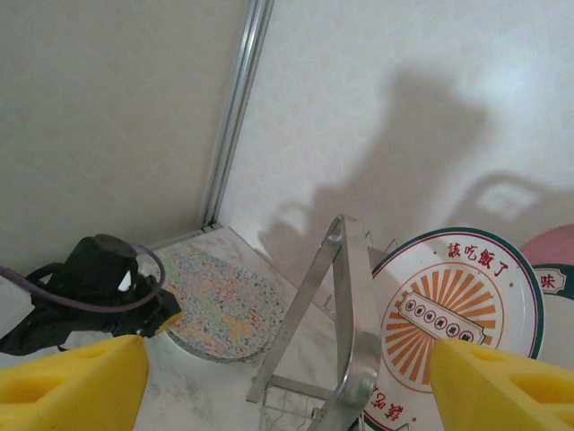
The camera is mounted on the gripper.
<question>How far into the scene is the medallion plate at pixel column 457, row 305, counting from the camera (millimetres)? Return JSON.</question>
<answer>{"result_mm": 281}</answer>
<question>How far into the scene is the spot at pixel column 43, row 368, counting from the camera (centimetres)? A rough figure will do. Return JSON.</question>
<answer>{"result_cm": 7}</answer>
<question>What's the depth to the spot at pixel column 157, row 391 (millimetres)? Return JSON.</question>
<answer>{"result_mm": 550}</answer>
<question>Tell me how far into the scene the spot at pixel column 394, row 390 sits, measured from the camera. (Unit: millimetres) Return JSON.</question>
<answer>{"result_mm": 280}</answer>
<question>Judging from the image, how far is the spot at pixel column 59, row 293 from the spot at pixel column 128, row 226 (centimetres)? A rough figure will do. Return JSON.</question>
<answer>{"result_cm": 42}</answer>
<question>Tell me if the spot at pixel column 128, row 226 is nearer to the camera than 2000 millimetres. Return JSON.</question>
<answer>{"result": true}</answer>
